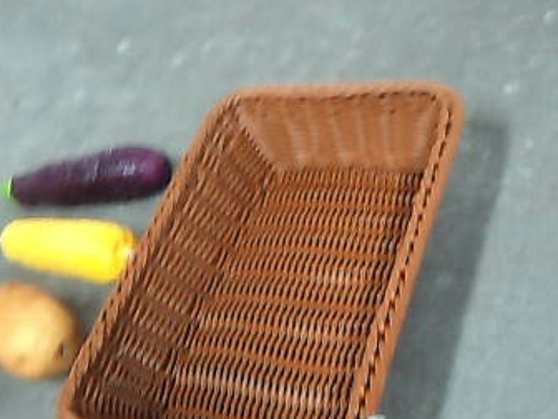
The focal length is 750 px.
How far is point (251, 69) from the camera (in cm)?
66.2
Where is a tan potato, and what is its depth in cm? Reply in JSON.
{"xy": [20, 325], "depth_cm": 50.0}
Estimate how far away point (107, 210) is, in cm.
61.2
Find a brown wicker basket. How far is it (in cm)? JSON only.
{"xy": [241, 341], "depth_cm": 49.7}
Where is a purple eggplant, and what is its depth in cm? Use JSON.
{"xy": [120, 173], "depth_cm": 59.0}
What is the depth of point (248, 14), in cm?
70.9
